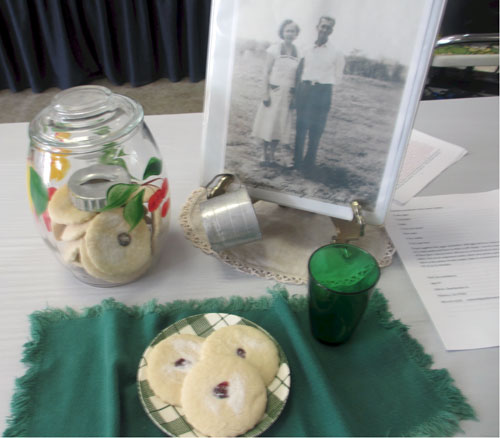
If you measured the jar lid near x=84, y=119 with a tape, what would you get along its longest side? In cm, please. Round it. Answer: 12 centimeters
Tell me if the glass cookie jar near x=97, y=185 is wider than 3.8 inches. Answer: Yes
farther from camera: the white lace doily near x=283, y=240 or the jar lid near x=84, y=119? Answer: The white lace doily
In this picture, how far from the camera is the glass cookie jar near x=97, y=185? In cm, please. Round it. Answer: 74 centimeters
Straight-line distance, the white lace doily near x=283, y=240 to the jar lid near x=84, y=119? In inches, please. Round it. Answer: 11 inches
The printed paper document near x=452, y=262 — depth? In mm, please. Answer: 836 millimeters
